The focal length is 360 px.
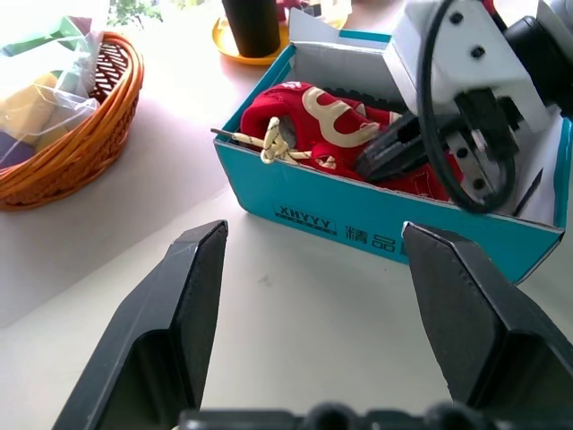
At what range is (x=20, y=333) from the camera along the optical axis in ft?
0.865

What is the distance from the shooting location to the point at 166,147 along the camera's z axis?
352 millimetres

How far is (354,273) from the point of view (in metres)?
0.249

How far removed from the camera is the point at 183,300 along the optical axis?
0.064m

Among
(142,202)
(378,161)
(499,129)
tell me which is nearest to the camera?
(499,129)

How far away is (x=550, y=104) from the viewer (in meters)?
0.167

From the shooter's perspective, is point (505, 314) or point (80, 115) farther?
point (80, 115)

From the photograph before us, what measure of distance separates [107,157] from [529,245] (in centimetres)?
34.7

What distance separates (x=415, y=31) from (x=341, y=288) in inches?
6.34

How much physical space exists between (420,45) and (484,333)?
12.6 cm

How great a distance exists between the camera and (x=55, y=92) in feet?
0.900

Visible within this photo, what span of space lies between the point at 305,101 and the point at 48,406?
26.7 centimetres

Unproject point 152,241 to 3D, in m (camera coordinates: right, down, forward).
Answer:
(-0.111, 0.022, 0.292)

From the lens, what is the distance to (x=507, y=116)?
0.161 metres

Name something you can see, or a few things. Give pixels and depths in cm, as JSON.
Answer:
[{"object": "shoebox", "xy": [377, 229], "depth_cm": 23.1}]

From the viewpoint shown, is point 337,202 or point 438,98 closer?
point 438,98

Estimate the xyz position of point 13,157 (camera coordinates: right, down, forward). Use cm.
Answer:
(-21.3, -4.6, 27.2)

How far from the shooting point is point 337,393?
0.205m
